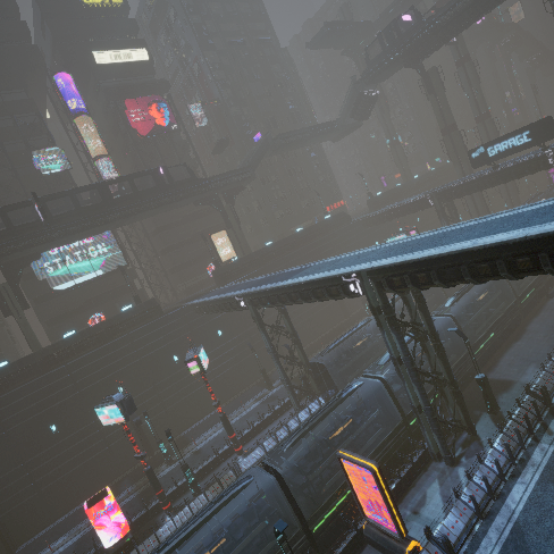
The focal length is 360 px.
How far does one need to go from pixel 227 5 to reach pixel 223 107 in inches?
792

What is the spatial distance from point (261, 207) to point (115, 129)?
2449cm

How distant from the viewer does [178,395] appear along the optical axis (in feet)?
127

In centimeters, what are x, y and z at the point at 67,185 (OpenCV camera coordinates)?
(-2675, -1168, 4658)

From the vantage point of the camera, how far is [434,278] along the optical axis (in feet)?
49.3

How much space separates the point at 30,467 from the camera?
3146 cm

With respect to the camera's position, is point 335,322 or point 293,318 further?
point 335,322

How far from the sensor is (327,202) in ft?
218

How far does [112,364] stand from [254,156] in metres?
31.2

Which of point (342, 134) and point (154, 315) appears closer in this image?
point (154, 315)

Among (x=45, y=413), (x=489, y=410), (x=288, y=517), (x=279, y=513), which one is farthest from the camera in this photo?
(x=45, y=413)

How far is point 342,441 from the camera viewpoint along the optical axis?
20.0 meters

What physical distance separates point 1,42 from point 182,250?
1299 inches

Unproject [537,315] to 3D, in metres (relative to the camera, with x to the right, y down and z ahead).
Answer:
(22.12, 3.23, 30.69)

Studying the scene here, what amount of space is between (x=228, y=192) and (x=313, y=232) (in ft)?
43.2

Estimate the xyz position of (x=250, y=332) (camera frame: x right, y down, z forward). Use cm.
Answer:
(-321, 667, 4404)

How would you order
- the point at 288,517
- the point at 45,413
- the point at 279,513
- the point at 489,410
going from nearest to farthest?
the point at 288,517 < the point at 279,513 < the point at 489,410 < the point at 45,413

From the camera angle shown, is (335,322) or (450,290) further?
(335,322)

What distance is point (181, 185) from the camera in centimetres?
4254

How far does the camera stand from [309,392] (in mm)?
31763

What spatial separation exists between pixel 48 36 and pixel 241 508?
2350 inches

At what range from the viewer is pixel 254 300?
28.4m

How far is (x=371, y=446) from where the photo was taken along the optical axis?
70.4ft
